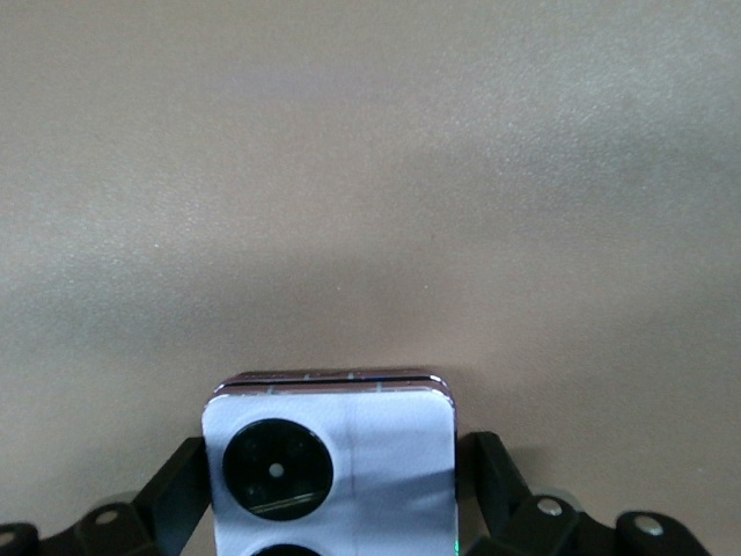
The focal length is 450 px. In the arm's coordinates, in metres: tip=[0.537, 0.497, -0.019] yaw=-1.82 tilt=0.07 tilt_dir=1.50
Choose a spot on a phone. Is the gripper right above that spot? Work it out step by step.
Phone: at (330, 452)
Spot straight below the gripper: (343, 443)
Gap right in the image ≈ 0.001 m
Gap up in the image ≈ 0.016 m, after correcting for the viewing angle (in raw pixels, the point is below the landing spot)
Image right, in the arm's axes = (cos(yaw), sin(yaw)) = (cos(-1.82), sin(-1.82)) = (-0.247, -0.969)
Image up, in the arm's axes = (-sin(yaw), cos(yaw)) = (0.969, -0.247)
Move = gap right * image right + gap up * image up = 0.001 * (-0.247, -0.969) + 0.016 * (0.969, -0.247) = (0.015, -0.005) m
Target = tip + move = (0.537, 0.497) + (0.015, -0.005) = (0.552, 0.492) m
Distance to move = sqrt(0.015^2 + (-0.005)^2) = 0.016 m
Lined up (within 0.02 m)? 0.016 < 0.02, so yes
